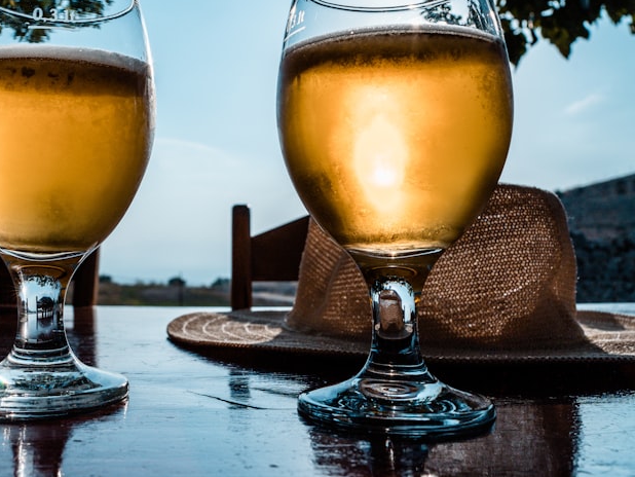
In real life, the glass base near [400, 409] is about 5.8 centimetres long.
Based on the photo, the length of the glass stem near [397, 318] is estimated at 3.8 centimetres.
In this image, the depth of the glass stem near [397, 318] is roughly 31.8 centimetres.
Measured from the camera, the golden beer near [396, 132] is 31.9 centimetres away.
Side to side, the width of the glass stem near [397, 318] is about 1.4 centimetres.
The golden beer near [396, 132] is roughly 7.8 centimetres across.
